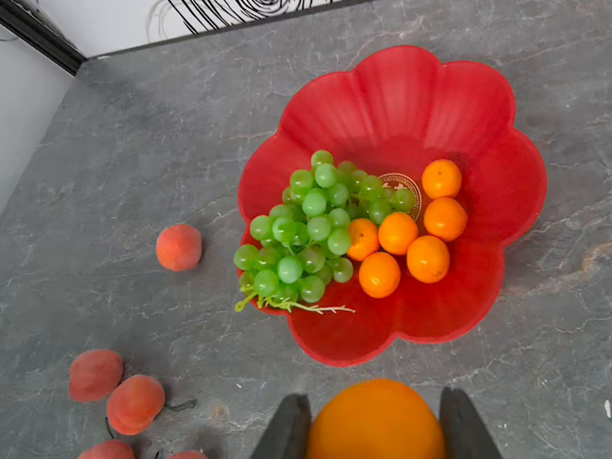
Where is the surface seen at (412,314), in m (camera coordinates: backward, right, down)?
(-0.277, 0.077, 0.055)

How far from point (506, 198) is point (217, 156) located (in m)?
0.34

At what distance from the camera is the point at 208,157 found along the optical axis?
19.34 inches

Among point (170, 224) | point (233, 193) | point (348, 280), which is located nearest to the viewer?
point (348, 280)

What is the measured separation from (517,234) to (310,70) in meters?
0.32

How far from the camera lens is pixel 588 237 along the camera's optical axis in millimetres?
258

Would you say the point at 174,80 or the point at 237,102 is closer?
the point at 237,102

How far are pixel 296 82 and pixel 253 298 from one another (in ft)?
0.86

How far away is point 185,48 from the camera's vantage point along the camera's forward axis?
23.86 inches

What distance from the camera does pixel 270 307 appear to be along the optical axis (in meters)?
0.32

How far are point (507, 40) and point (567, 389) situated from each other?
288 mm

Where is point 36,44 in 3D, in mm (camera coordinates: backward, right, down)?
(-740, -454, -302)

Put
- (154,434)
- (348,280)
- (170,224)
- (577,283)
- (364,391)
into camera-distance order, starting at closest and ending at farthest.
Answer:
(364,391)
(577,283)
(348,280)
(154,434)
(170,224)

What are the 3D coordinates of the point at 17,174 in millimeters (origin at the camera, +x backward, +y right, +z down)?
(-743, -468, -91)

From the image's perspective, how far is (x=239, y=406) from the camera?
357 mm

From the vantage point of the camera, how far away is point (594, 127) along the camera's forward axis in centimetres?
27.8

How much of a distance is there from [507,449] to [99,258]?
0.47m

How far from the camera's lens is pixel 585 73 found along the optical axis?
0.29 meters

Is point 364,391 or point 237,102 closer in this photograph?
point 364,391

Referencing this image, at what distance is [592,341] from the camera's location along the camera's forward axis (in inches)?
9.43

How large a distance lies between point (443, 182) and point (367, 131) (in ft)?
0.35

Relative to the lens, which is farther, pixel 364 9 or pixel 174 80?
pixel 174 80

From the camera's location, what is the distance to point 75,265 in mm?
535
